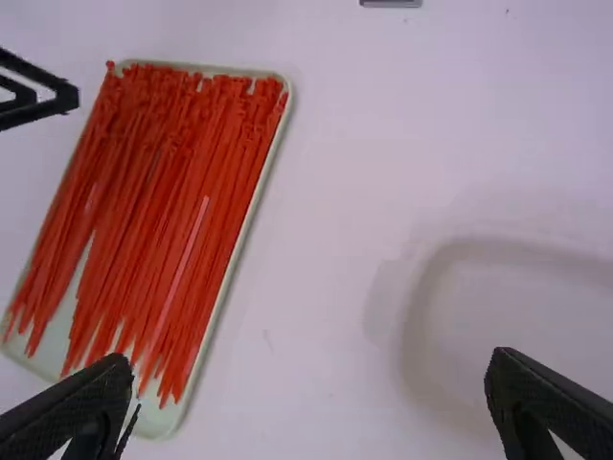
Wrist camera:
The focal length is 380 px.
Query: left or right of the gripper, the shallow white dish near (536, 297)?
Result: right
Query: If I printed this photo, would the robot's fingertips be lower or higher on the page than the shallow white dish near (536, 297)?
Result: lower
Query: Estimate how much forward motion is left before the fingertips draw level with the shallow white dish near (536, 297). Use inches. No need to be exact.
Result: 6 inches
